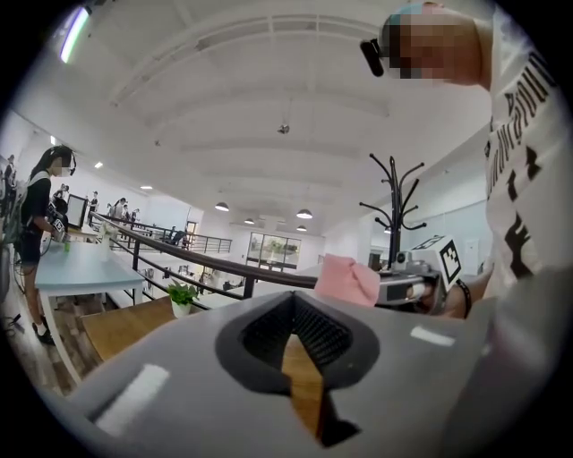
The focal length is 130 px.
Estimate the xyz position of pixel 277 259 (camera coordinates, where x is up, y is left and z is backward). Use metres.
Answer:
(-1.807, 0.628, -7.144)

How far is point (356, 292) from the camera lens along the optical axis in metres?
0.14

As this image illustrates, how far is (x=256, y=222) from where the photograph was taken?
7.12 metres

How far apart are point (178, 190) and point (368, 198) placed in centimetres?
584.3

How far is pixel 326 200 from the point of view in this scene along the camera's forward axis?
5191mm

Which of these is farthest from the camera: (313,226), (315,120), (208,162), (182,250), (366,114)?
(313,226)

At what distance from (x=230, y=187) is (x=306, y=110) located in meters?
4.29

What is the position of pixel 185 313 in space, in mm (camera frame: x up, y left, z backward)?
(-441, 519, -515)

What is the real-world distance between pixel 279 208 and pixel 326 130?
438.8 cm

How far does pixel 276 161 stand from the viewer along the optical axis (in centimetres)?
370.4

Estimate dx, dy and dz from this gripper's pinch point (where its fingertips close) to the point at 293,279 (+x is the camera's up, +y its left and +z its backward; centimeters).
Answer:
(-28.9, -2.1, -72.6)

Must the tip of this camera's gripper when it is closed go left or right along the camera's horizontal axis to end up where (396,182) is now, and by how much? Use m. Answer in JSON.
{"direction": "right", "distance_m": 0.529}

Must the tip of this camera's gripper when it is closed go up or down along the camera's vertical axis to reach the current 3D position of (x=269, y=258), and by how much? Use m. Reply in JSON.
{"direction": "down", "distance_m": 1.665}

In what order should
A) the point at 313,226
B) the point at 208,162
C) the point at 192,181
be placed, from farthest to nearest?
the point at 313,226, the point at 192,181, the point at 208,162

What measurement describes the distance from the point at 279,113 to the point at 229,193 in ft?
14.32

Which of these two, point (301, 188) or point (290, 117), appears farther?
point (301, 188)

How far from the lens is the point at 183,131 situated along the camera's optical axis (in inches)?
99.06

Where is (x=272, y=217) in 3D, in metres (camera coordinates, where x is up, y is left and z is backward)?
(0.447, 0.834, -6.941)

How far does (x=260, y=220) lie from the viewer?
7.10 metres

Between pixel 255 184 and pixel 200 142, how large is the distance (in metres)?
2.34

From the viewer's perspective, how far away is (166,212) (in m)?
4.09

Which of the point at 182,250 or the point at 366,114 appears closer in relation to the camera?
the point at 182,250

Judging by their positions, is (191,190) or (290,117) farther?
(191,190)

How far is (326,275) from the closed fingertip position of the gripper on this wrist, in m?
0.07

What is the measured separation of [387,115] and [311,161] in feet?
7.18

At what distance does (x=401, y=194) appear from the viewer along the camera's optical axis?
1.786 ft

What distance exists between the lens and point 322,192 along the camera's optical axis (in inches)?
186.27
